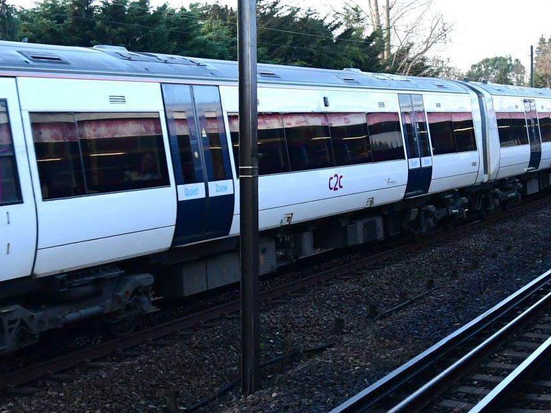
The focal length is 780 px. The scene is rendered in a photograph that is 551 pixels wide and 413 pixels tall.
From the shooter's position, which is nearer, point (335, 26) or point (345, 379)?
point (345, 379)

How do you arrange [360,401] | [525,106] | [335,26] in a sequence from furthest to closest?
[335,26]
[525,106]
[360,401]

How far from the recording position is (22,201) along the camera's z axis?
694 cm

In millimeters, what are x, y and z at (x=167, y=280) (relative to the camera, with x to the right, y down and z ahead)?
(-1353, 926, 9712)

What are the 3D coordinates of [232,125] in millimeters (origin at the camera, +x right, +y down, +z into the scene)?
(-548, -1041, 9942)

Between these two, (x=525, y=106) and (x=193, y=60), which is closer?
(x=193, y=60)

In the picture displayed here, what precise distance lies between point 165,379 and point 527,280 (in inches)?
259

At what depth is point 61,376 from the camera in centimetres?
747

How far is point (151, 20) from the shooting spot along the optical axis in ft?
75.0

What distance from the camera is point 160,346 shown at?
8583 millimetres

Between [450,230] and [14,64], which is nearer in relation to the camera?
[14,64]

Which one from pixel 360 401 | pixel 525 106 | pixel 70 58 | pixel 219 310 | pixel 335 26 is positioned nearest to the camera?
pixel 360 401

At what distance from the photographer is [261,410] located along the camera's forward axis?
657cm

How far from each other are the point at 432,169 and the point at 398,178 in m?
1.53

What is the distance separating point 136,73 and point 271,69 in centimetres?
315

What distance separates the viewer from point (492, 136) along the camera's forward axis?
1836cm

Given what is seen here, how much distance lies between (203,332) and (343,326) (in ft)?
5.79

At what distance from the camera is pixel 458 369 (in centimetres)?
755

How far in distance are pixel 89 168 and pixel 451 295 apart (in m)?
5.69

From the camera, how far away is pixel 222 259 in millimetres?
10414

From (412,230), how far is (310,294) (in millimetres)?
5129

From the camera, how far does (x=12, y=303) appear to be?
7.29 metres

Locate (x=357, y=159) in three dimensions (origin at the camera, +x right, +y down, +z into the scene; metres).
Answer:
(1.31, -0.76, 12.72)
